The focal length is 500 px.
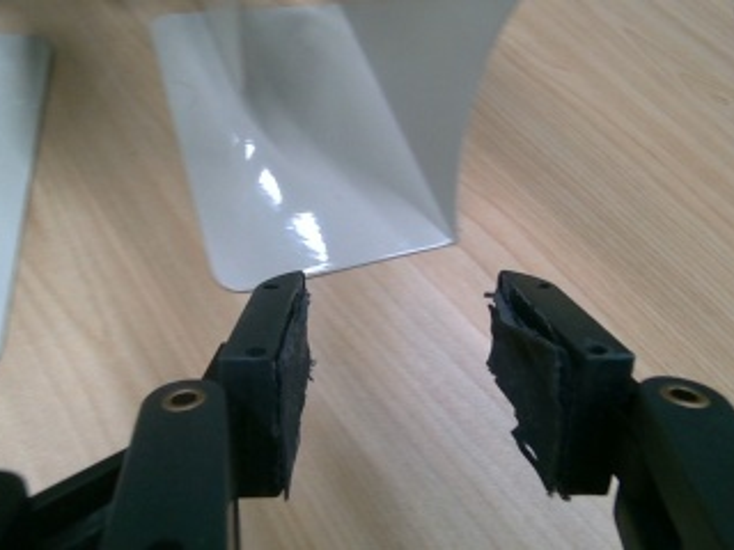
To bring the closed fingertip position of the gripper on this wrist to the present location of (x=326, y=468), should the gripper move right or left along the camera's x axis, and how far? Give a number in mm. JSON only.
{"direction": "left", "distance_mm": 18}

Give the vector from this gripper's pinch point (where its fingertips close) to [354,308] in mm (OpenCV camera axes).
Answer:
(-11, 4, 49)

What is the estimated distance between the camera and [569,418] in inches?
2.83

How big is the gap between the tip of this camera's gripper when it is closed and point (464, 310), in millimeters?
62

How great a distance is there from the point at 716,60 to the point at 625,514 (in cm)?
29.7

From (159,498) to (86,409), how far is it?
9.9 cm

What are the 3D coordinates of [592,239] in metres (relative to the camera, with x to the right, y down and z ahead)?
(0.088, -0.014, 0.195)

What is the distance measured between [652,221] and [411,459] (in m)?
0.143

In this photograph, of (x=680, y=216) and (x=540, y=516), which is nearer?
(x=540, y=516)

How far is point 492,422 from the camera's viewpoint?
152 mm

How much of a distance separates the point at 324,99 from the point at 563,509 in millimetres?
169

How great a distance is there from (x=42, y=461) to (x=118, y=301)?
4.7cm

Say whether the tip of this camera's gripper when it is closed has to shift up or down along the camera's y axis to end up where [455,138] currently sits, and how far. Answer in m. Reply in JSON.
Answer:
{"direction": "up", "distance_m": 0.056}

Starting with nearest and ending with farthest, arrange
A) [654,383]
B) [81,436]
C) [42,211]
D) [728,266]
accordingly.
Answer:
[654,383], [81,436], [42,211], [728,266]

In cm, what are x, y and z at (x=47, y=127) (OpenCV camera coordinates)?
(-11.2, -5.2, 17.1)

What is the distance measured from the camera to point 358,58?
219mm

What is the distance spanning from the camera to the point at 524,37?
24.9 cm

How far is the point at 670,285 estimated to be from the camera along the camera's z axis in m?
0.191

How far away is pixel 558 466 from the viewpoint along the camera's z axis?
7.5 cm

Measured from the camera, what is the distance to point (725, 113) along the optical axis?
25.1 centimetres

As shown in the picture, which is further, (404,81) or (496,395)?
(404,81)

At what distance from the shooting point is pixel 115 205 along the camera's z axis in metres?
0.162

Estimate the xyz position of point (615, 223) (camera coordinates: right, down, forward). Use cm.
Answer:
(10.0, -2.1, 20.1)

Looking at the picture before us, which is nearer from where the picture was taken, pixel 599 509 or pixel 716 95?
pixel 599 509

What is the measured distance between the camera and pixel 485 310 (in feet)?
0.562

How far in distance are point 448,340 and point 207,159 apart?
0.106m

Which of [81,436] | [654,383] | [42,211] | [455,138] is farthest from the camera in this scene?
[455,138]
